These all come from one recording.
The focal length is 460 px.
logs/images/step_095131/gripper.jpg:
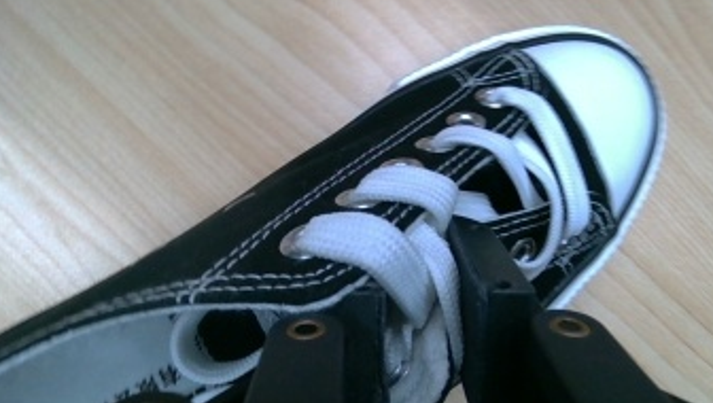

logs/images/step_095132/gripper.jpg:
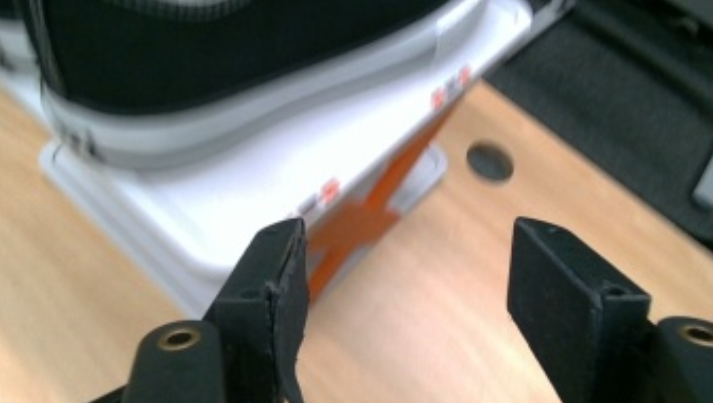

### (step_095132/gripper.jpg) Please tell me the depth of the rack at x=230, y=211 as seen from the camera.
Maybe 188 millimetres.

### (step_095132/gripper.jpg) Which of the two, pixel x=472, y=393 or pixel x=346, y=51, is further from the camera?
Looks like pixel x=472, y=393.

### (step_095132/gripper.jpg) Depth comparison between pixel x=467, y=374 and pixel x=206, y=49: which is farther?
The farther one is pixel x=467, y=374.

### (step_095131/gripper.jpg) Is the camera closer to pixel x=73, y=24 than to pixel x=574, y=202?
No.

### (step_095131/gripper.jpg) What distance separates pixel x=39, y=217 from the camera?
Looks like 149 millimetres.

